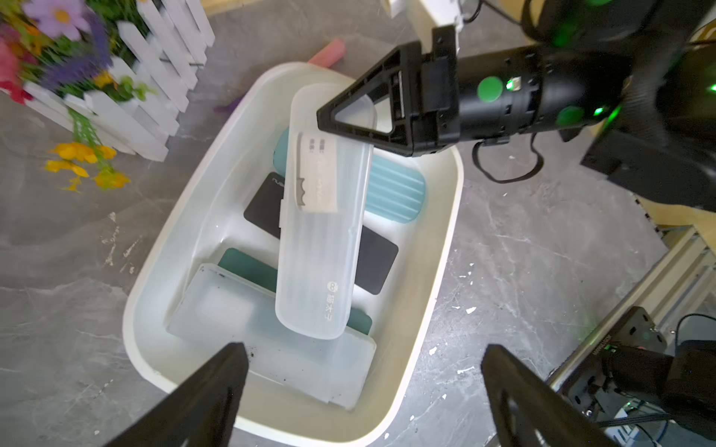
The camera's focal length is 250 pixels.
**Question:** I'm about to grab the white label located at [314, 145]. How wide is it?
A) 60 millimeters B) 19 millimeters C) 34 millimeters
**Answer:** C

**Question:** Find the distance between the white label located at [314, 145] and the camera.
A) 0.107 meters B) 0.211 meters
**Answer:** B

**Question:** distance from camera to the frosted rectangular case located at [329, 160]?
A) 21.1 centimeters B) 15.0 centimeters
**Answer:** A

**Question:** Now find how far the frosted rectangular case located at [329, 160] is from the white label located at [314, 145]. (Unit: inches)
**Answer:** 0.7 inches

